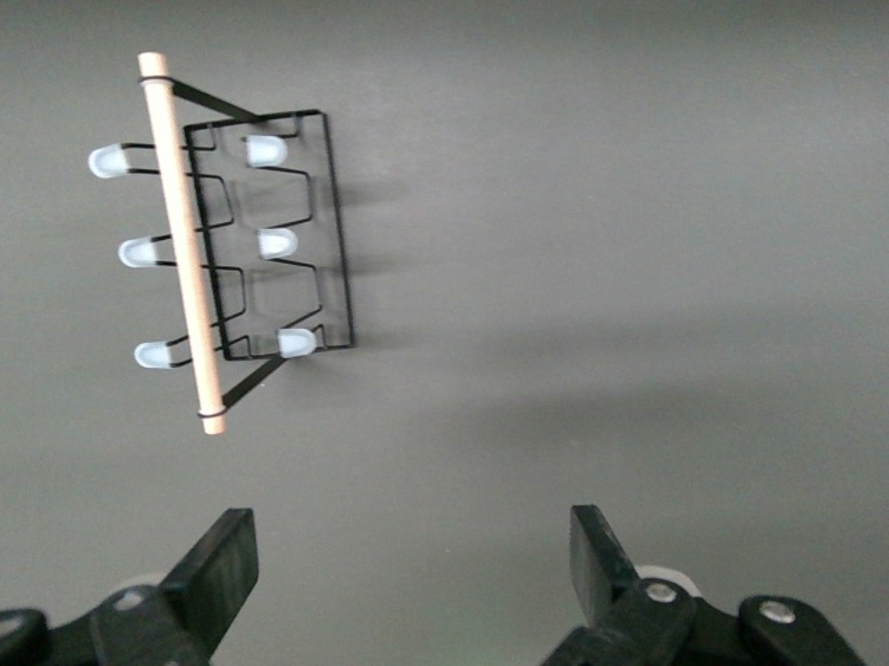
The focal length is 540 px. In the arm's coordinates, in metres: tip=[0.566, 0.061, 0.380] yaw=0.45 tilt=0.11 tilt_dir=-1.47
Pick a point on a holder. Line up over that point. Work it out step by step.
Holder: at (238, 249)
Going straight down, the gripper lands at: (452, 329)
Offset right in the picture: about -0.209 m
Offset up in the picture: about 0.084 m
Picture right, in the arm's axes = (cos(yaw), sin(yaw)) = (cos(0.45), sin(0.45)) = (0.900, 0.435)
Picture up, in the arm's axes = (-sin(yaw), cos(yaw)) = (-0.435, 0.900)
Move = offset right * picture right + offset up * picture up = -0.209 * (0.900, 0.435) + 0.084 * (-0.435, 0.900) = (-0.225, -0.015) m
New position = tip + move = (0.566, 0.061) + (-0.225, -0.015) = (0.341, 0.046) m
Distance to move = sqrt((-0.225)^2 + (-0.015)^2) = 0.225 m
Lined up to begin with (within 0.02 m)? 0.225 >= 0.02, so no
